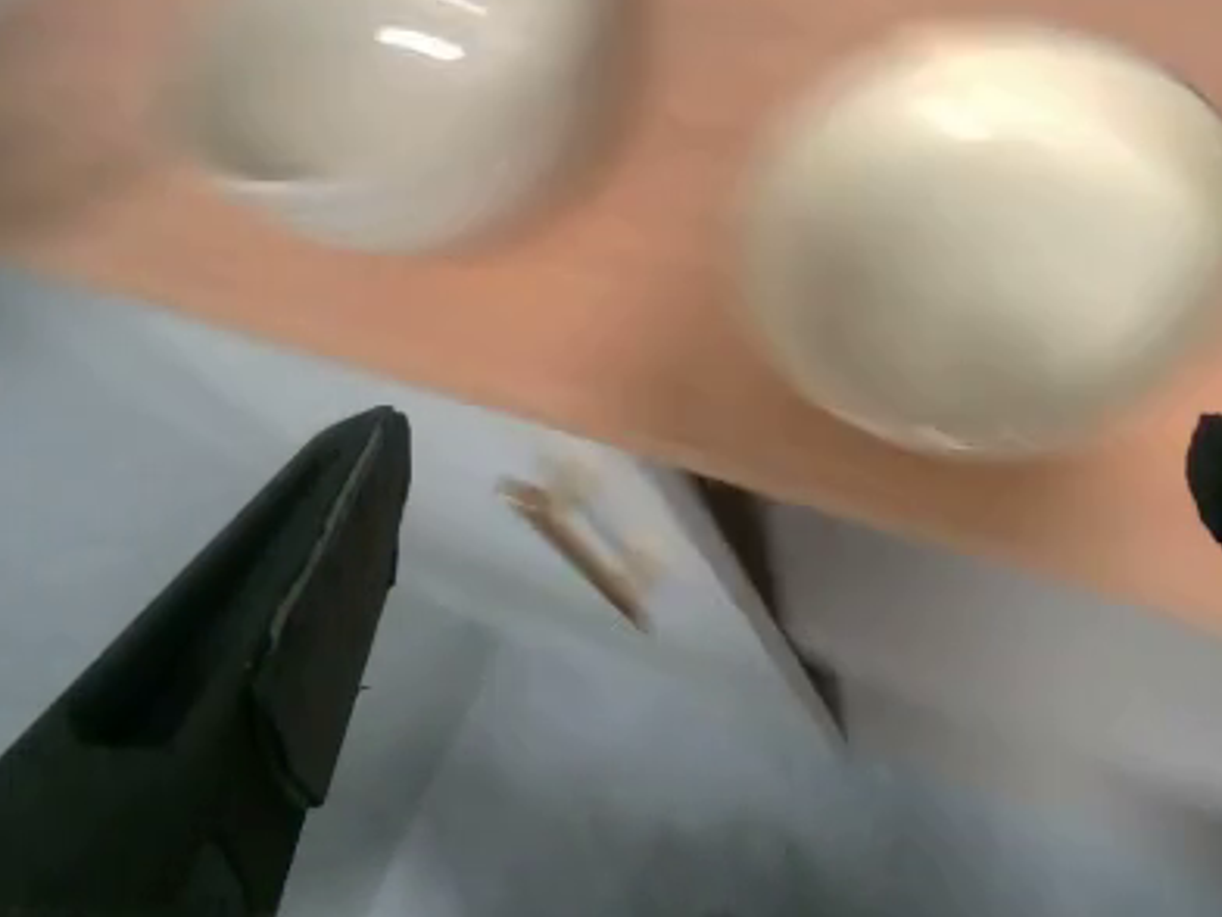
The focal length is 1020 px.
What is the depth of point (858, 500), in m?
0.287
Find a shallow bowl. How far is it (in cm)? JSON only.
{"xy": [1005, 235], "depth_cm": 30.9}
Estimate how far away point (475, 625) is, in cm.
107.3
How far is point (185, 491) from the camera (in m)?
0.711
